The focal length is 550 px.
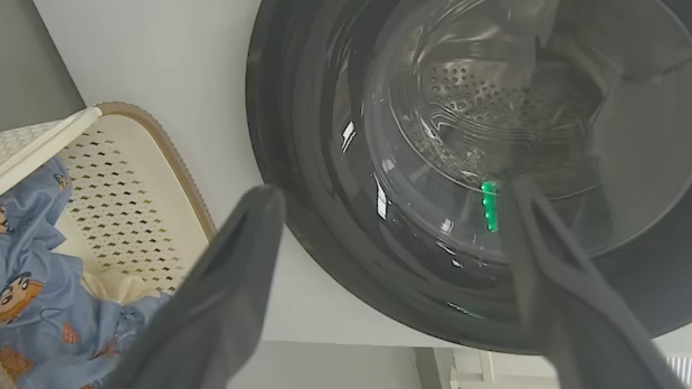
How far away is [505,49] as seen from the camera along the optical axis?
47.5 cm

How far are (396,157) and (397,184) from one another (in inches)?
1.10

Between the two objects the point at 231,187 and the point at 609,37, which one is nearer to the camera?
the point at 609,37

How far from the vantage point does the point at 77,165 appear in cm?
54.4

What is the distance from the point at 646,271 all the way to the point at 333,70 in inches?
13.16

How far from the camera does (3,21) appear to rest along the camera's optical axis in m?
0.529

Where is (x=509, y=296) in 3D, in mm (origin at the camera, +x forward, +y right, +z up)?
(554, 159, -99)

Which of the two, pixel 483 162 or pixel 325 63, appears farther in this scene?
pixel 483 162

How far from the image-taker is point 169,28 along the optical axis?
47.9 centimetres

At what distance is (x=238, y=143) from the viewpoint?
1.800 ft

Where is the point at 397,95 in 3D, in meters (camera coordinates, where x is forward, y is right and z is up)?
(0.524, 0.048, 0.093)

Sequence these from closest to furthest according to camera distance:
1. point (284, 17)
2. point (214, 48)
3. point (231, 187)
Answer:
point (284, 17) → point (214, 48) → point (231, 187)

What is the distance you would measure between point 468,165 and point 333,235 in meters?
0.148

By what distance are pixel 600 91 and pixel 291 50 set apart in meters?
0.268

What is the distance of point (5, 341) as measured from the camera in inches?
19.32

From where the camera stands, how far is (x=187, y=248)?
0.601 m

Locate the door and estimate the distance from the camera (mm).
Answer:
(318, 47), 430 mm

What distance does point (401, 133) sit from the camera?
0.547 m
